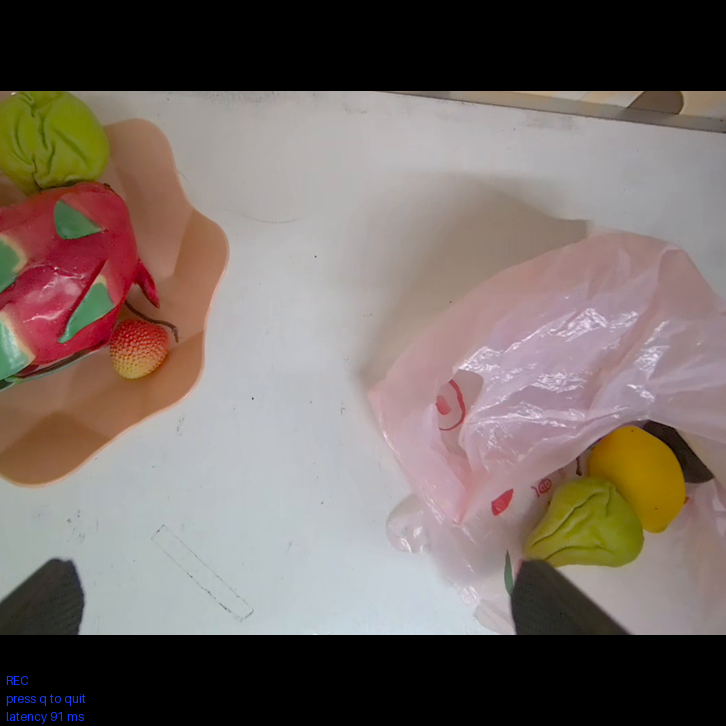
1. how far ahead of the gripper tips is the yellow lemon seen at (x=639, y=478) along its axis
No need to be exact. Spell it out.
Twenty-three centimetres
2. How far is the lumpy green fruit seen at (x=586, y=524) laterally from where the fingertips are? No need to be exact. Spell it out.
Twenty-four centimetres right
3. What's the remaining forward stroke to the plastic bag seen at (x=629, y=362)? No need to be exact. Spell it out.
Nineteen centimetres
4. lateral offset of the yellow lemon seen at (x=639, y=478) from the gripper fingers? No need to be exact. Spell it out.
Thirty-one centimetres right
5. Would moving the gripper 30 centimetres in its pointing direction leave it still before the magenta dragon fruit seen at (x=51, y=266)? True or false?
False
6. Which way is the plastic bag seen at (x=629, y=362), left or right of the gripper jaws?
Right
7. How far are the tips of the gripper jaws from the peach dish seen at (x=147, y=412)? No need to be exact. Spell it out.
Twenty-two centimetres
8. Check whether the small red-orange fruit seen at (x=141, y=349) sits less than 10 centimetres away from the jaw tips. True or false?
False
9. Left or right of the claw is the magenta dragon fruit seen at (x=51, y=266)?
Left
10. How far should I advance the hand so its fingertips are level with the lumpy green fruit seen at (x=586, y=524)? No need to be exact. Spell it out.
Nineteen centimetres
